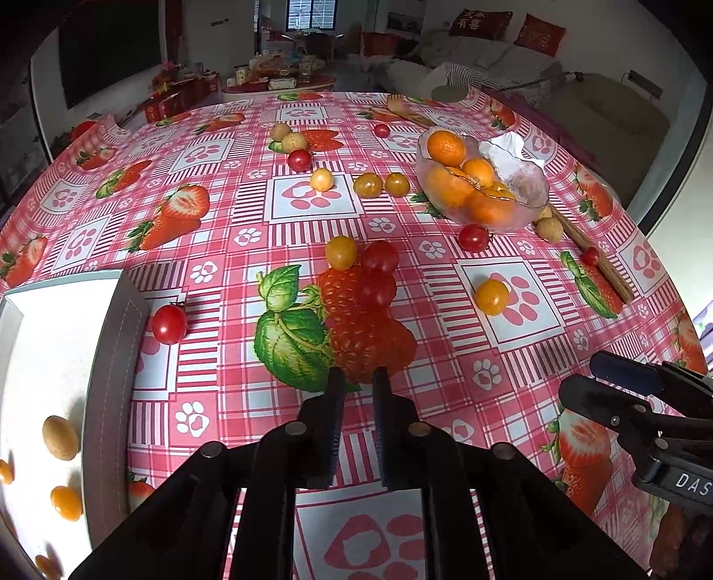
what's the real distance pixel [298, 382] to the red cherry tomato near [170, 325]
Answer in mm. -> About 74 mm apart.
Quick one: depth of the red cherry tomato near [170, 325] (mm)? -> The red cherry tomato near [170, 325] sits about 118 mm away.
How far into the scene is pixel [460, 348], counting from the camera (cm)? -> Close to 14.4 cm.
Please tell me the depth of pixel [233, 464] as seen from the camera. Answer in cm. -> Close to 6.0 cm.
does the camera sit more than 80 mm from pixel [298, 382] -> Yes
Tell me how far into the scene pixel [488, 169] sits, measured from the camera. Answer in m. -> Roughly 0.214 m from the viewpoint.
